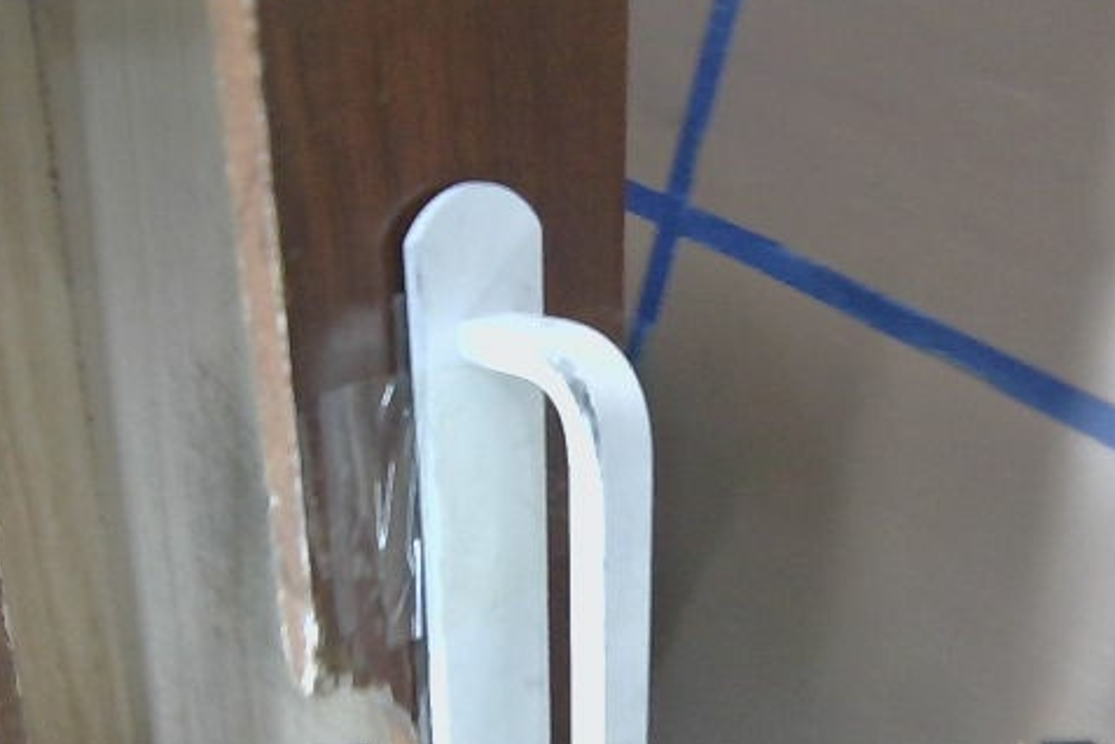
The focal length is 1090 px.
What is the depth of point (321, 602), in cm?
16.9
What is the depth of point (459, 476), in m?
0.18
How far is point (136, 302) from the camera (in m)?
0.33
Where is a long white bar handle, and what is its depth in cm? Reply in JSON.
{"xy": [475, 321], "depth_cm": 17.3}
